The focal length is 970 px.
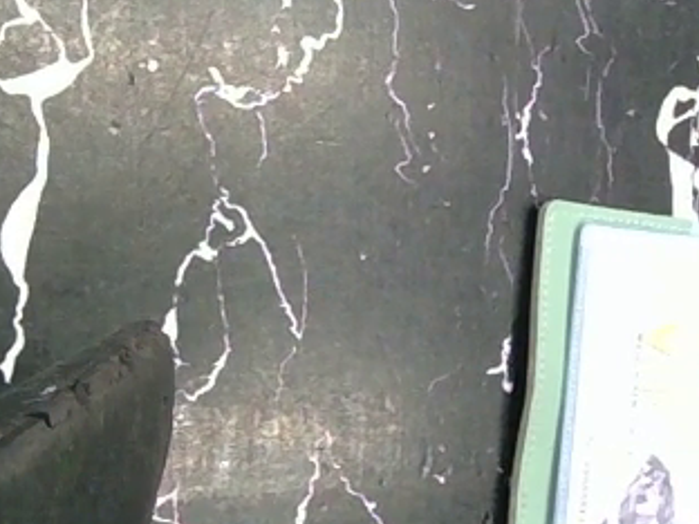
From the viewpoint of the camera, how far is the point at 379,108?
25.3cm

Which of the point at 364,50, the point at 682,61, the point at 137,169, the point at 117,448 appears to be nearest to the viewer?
the point at 117,448

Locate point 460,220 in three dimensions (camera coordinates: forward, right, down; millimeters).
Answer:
(265, 31, -11)

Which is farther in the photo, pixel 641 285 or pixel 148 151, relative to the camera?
pixel 641 285

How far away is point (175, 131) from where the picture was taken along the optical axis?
232 millimetres

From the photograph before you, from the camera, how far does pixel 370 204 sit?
0.253 metres

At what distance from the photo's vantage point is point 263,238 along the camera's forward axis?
242mm

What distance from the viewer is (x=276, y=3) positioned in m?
0.240

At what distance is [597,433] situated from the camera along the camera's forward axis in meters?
0.277

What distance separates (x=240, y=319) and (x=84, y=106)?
0.202 feet

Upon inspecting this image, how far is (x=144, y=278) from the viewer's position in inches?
9.08

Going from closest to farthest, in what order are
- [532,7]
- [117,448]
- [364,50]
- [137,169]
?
[117,448] → [137,169] → [364,50] → [532,7]

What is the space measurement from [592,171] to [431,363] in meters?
0.076

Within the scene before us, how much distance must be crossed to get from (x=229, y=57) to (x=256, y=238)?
0.145 ft

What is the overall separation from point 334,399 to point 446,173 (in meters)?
0.067

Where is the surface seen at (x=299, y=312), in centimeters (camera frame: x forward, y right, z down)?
(24.7, -1.2, 1.2)

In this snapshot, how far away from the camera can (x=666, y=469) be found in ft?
0.946

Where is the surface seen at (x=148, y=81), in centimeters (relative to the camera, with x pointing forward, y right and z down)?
(22.8, -4.6, -4.2)

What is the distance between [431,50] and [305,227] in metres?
0.059

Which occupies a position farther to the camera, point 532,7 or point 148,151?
point 532,7

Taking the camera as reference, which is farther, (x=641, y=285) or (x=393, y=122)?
(x=641, y=285)

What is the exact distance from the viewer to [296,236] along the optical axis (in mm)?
246

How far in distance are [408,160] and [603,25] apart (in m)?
0.078
